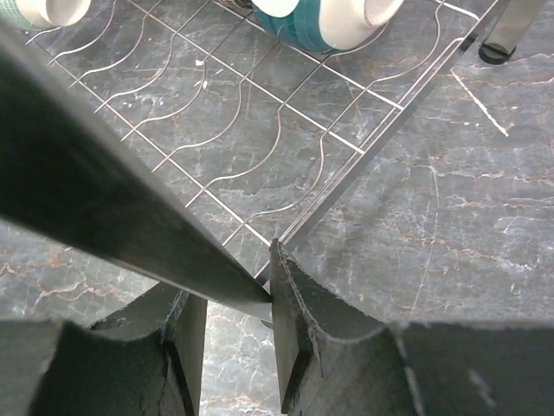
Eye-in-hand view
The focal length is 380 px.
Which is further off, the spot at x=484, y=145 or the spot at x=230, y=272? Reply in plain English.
Of the two, the spot at x=484, y=145 and the spot at x=230, y=272, the farther is the spot at x=484, y=145.
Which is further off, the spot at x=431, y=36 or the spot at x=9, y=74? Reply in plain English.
Of the two, the spot at x=431, y=36 and the spot at x=9, y=74, the farther is the spot at x=431, y=36.
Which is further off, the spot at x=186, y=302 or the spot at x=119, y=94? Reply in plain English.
Of the two, the spot at x=186, y=302 and the spot at x=119, y=94, the farther is the spot at x=119, y=94.
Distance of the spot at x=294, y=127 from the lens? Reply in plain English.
From where the picture was taken, the spot at x=294, y=127 is about 30.5 centimeters away.
